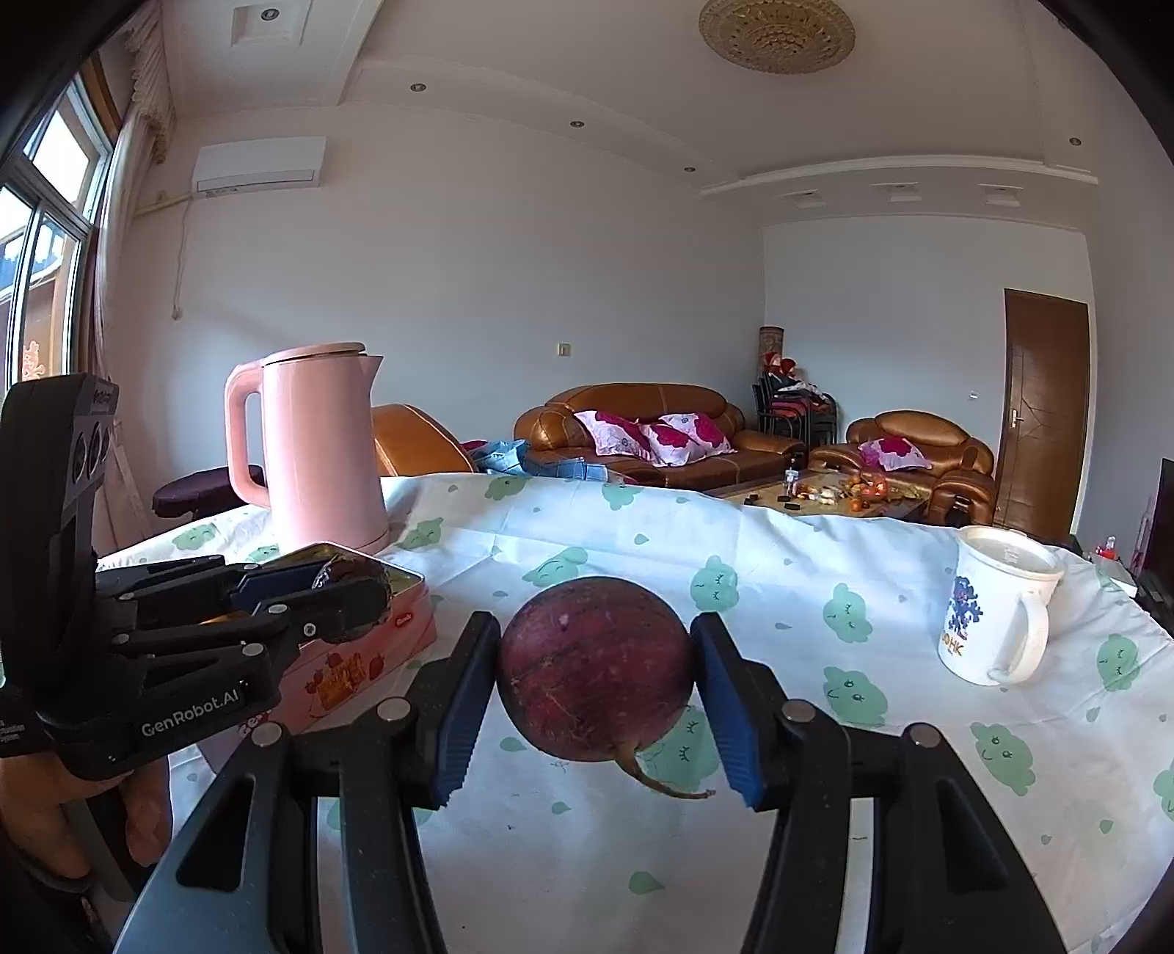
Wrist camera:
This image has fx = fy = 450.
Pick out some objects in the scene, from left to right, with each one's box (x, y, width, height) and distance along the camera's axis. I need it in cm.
- pink electric kettle: [225, 342, 165, 211], 39.3 cm
- brown leather armchair: [372, 404, 104, 72], 137.3 cm
- brown leather sofa: [514, 383, 290, 108], 263.6 cm
- pink and white pillow: [575, 410, 82, 55], 256.5 cm
- pink and white pillow: [640, 422, 69, 45], 276.4 cm
- pink and white pillow: [660, 413, 74, 44], 310.4 cm
- wooden coffee table: [707, 470, 222, 52], 189.7 cm
- brown leather sofa: [810, 410, 186, 115], 256.3 cm
- pink and white pillow: [859, 436, 73, 35], 276.4 cm

